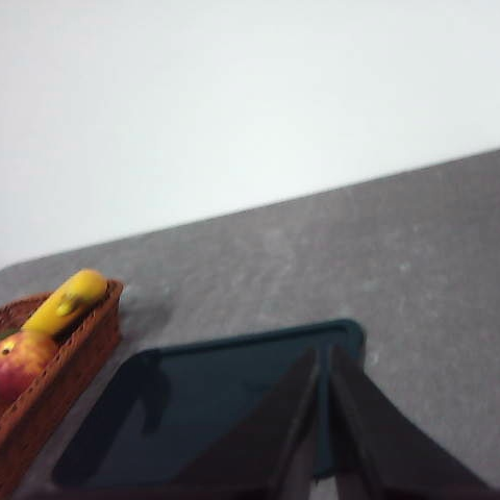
Which side would I find the dark tray located at [172, 400] on relative to my fingers, left or right?
left
How far vertically does the dark tray located at [172, 400] sit from the gripper's forward line, in the gripper's own frame? No need to be exact.
22 cm down
How far in front of the tool tip does the dark tray located at [172, 400] sit along the tool axis, ignoring sideways offset? No need to be exact.
about 26 cm
